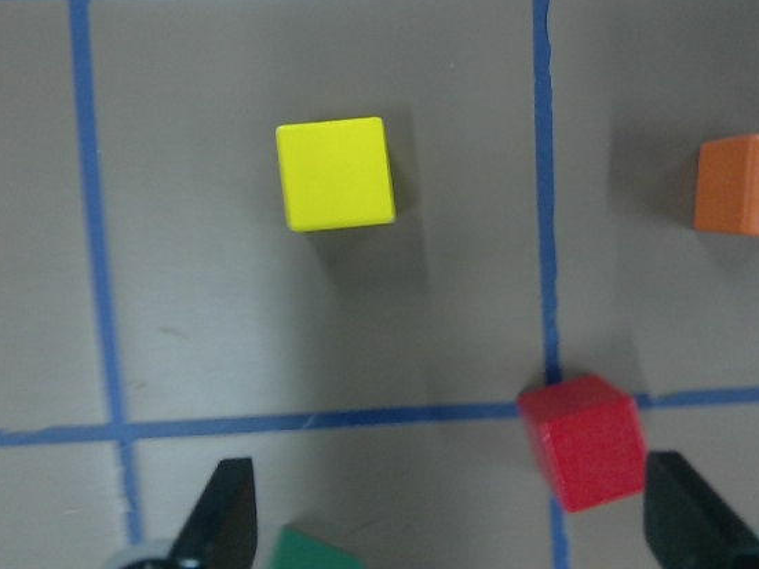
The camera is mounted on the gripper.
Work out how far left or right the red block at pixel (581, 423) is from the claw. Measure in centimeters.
right by 7.8 cm
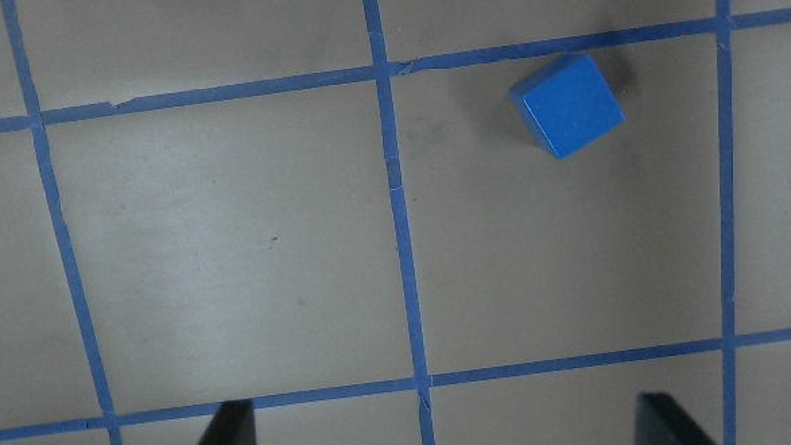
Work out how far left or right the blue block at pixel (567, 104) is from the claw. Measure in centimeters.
right by 9.5 cm
